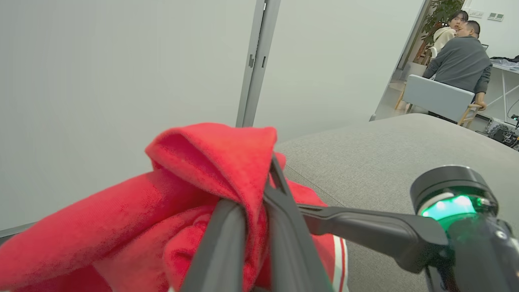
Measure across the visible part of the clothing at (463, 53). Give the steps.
Actual size ≈ 47.4 cm
Opposite edges: (453, 85), (469, 36)
Apparent size = √((469 - 453)² + (85 - 36)²) = 52 px
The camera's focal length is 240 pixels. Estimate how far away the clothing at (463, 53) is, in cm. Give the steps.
Distance = focal length · actual size / apparent size = 240 · 47.4 / 52 = 218.8 cm
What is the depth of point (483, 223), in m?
0.109
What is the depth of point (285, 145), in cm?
60.5
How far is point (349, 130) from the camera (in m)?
0.724
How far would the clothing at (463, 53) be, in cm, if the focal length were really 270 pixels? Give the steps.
Distance = focal length · actual size / apparent size = 270 · 47.4 / 52 = 246.1 cm
